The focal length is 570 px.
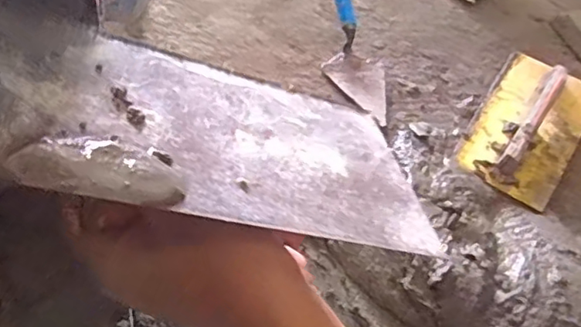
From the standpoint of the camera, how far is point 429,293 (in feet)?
2.33

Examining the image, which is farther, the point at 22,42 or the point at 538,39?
the point at 538,39

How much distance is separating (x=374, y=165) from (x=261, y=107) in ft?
0.21

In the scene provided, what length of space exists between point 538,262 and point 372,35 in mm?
498

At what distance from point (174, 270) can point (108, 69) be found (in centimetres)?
8.3

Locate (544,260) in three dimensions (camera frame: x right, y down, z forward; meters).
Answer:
(0.317, 0.123, 0.764)

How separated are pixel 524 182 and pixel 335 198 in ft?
2.33

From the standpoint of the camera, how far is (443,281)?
0.71 meters

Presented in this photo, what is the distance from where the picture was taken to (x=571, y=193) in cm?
91.5

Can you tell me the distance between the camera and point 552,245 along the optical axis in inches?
31.15

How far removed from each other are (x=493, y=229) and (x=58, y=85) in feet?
2.39

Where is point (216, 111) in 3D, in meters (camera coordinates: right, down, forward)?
(-0.031, -0.022, 0.242)

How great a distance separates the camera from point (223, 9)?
3.459 ft

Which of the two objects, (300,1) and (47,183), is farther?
(300,1)

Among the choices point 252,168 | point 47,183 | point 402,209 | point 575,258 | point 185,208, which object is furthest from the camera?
point 575,258

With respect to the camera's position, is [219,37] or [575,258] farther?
[219,37]

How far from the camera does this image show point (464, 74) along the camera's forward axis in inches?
41.56

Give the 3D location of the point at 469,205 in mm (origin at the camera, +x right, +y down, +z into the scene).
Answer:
(236, 57, 803)

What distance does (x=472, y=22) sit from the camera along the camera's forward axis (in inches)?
45.11

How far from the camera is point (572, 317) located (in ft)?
2.35

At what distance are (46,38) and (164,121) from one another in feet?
0.18

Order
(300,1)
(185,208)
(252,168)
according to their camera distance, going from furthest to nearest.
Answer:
(300,1) > (252,168) > (185,208)

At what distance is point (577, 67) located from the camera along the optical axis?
112.4 cm
